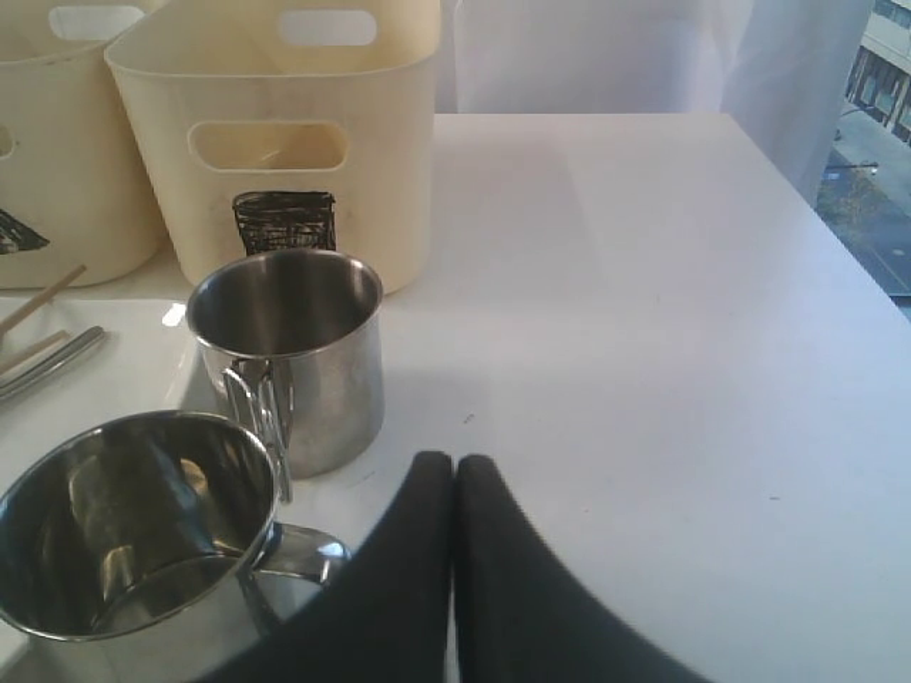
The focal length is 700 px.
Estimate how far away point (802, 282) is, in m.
0.490
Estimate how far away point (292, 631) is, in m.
0.067
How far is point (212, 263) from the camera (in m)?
0.475
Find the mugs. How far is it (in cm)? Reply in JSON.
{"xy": [293, 357], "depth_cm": 30.4}
